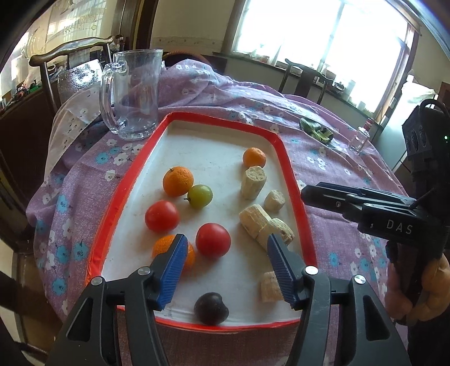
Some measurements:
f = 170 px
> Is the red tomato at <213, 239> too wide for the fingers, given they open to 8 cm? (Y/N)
N
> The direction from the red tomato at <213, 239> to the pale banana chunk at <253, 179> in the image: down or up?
up
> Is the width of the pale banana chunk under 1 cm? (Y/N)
N
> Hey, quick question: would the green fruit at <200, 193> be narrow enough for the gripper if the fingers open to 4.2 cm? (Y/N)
Y
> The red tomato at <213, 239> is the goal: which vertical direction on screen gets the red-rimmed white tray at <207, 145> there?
down
